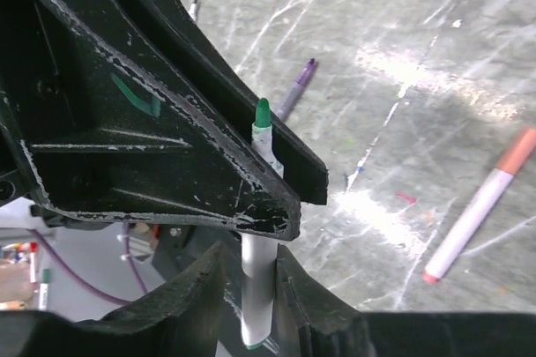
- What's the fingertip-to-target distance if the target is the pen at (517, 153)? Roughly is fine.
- 8 in
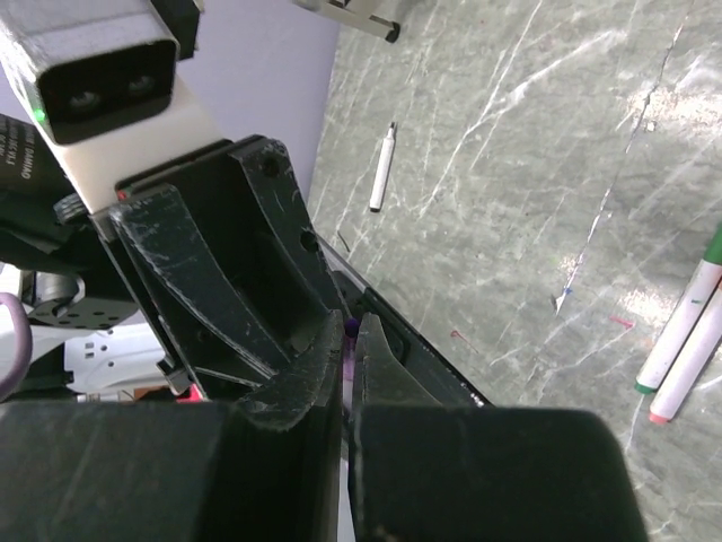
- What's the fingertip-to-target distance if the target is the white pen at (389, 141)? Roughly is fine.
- 17 in
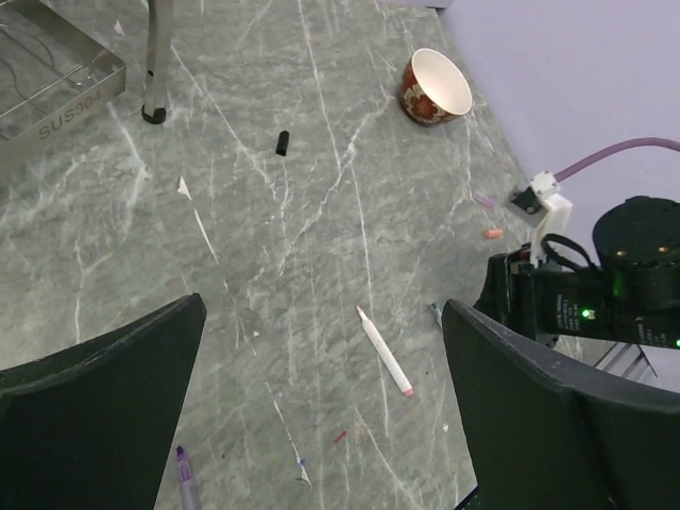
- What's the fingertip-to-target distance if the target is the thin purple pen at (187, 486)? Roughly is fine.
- 10 in
